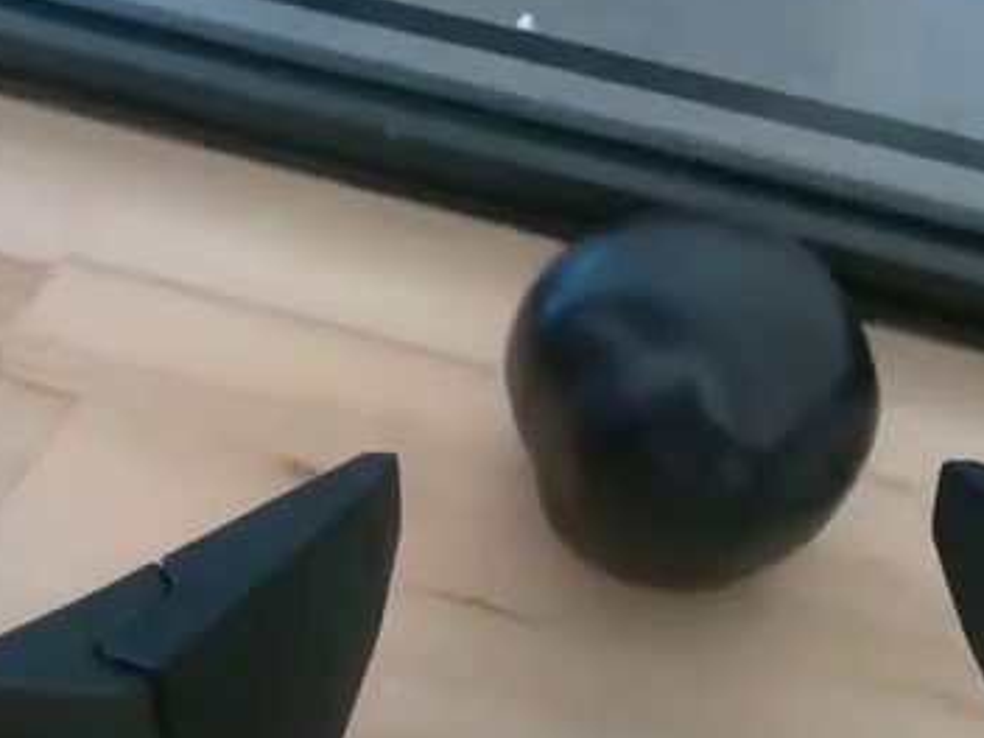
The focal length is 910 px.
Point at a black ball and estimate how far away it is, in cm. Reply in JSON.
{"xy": [694, 398], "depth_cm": 12.2}
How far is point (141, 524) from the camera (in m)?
0.152
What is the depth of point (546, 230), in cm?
19.2
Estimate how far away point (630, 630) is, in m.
0.148
